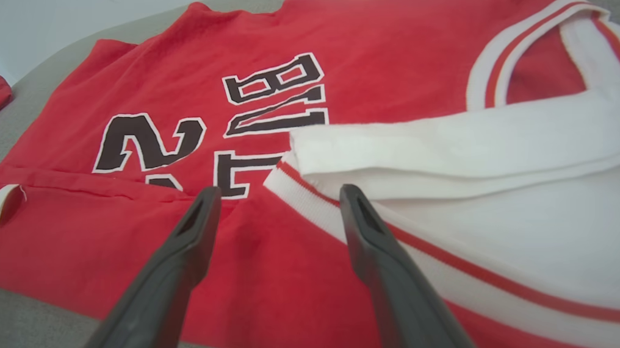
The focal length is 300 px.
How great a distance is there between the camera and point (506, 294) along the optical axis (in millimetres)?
85

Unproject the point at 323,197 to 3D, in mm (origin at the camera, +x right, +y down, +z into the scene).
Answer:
(5, 8, 112)

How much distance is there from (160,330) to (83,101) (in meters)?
0.248

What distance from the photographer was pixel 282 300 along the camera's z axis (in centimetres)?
10.3

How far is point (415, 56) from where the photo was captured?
0.147 meters

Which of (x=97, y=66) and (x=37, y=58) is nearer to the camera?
(x=97, y=66)

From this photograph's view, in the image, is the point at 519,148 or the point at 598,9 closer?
the point at 519,148

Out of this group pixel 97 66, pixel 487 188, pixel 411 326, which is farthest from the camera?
pixel 97 66

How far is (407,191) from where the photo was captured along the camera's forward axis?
0.330 ft

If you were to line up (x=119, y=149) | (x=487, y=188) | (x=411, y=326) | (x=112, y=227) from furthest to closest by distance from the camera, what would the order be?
(x=119, y=149) > (x=112, y=227) > (x=487, y=188) > (x=411, y=326)

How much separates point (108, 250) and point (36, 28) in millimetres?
945

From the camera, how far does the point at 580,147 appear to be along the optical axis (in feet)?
0.311

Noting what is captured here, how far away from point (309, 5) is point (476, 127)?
0.151m

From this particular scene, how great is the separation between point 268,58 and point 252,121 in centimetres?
5.3

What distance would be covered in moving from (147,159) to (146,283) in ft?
0.418

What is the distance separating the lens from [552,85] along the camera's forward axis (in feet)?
0.384

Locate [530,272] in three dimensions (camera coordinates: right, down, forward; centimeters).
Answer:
(6.0, 2.7, 8.5)

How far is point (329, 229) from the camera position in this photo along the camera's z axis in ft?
0.360

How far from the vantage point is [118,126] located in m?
0.191

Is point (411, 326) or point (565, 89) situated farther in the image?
point (565, 89)

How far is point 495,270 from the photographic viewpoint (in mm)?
88

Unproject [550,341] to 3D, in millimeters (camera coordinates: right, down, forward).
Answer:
(62, 43, 79)
